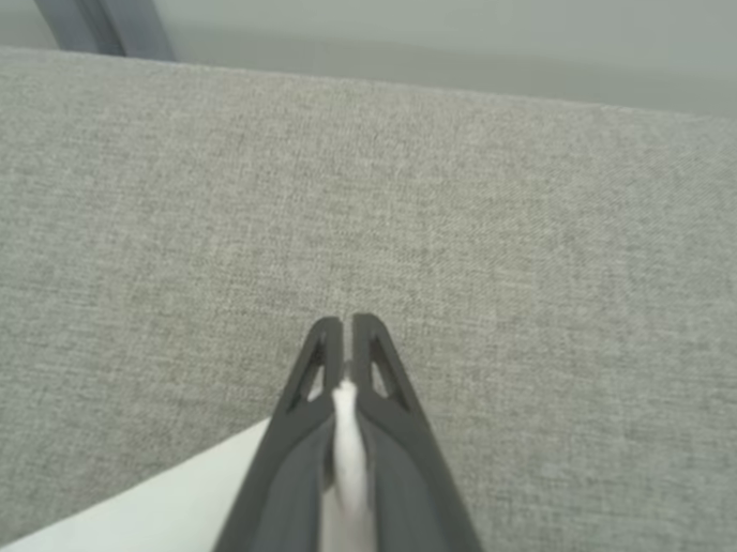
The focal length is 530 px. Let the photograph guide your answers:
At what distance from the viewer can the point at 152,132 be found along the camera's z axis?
161 mm

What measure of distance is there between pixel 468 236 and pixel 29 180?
0.448 feet

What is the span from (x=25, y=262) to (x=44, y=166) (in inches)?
1.34

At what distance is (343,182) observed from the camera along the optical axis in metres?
0.163

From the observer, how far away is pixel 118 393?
12.8cm

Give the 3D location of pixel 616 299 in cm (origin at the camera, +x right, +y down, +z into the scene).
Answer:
(7.2, 0.7, 16.1)

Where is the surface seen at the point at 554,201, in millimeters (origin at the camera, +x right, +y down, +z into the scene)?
(56, -22, 166)

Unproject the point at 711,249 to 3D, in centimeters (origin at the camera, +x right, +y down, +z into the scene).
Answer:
(10.6, -0.8, 17.1)

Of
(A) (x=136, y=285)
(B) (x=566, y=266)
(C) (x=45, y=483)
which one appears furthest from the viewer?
(B) (x=566, y=266)

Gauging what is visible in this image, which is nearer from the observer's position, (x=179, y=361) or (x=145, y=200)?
(x=179, y=361)

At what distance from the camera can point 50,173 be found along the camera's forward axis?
0.512ft

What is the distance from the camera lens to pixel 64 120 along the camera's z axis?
0.162 m

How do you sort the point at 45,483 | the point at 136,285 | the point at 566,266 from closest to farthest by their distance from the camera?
1. the point at 45,483
2. the point at 136,285
3. the point at 566,266

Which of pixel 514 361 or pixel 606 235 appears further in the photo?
pixel 606 235

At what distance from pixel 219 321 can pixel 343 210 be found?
0.171 feet

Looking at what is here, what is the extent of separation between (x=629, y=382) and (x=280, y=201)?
112mm

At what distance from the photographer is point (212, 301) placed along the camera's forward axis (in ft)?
0.472

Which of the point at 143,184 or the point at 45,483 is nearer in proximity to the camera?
the point at 45,483

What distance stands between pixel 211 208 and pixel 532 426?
0.109 metres

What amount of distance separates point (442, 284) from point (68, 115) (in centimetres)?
13.0

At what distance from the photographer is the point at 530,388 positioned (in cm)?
14.3

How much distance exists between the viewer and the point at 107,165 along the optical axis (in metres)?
0.160

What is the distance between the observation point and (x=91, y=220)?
15.1 centimetres
